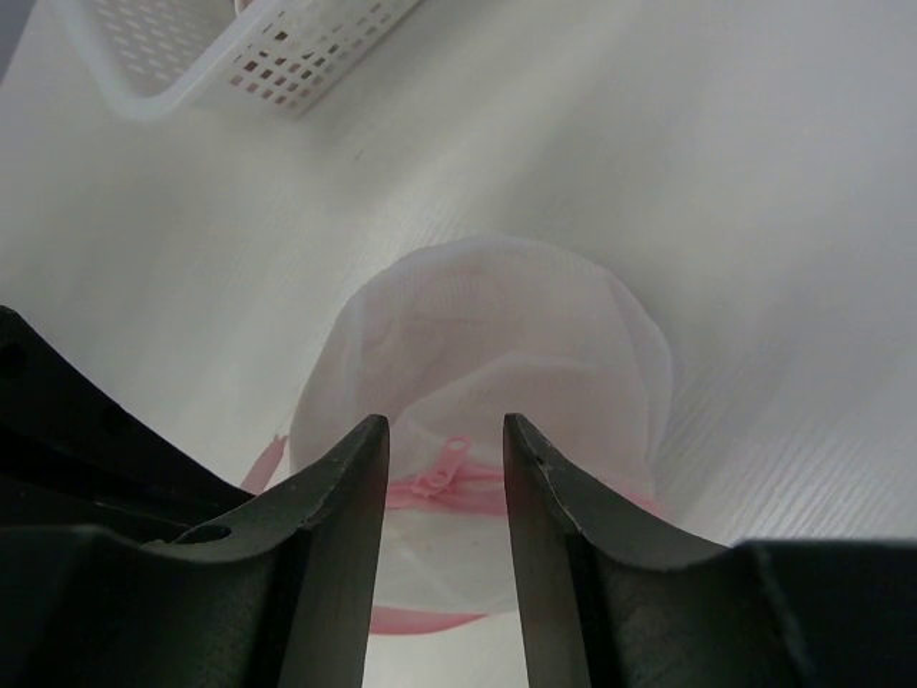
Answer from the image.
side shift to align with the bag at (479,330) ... Right 1.6 cm.
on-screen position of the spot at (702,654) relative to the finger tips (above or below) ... Below.
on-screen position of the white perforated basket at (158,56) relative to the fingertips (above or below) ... Above.
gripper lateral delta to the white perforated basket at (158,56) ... Left 16.0 cm.
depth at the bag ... 31.2 cm.
